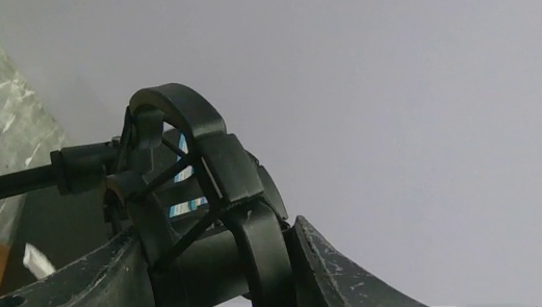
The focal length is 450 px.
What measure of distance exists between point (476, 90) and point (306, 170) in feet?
0.89

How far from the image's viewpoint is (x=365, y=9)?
522 mm

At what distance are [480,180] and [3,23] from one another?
71.3 centimetres

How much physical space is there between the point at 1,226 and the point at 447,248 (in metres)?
0.74

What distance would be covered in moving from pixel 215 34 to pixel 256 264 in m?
0.48

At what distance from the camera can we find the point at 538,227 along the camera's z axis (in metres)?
0.78

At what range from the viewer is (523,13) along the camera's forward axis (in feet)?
1.67

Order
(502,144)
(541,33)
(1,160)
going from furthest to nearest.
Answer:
(502,144), (1,160), (541,33)

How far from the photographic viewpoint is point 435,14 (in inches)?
20.40

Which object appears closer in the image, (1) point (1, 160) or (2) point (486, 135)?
(1) point (1, 160)

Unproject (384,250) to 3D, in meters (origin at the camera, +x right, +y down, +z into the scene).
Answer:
(0.219, 0.188, 0.877)

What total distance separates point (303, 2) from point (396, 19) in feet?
0.36

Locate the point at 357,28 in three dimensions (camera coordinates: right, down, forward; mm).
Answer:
(101, -146, 538)

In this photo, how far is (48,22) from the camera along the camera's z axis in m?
0.56

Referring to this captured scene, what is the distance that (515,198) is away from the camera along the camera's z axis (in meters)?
0.73

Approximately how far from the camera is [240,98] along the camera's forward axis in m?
0.63

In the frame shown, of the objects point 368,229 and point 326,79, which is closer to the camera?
point 326,79

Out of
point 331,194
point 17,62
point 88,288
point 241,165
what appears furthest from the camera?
point 331,194

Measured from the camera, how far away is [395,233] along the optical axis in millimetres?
832

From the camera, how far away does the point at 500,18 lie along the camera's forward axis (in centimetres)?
51.6

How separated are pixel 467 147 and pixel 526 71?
0.14 metres

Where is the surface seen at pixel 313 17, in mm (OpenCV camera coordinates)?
(49, -159, 532)

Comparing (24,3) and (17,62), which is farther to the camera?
(17,62)
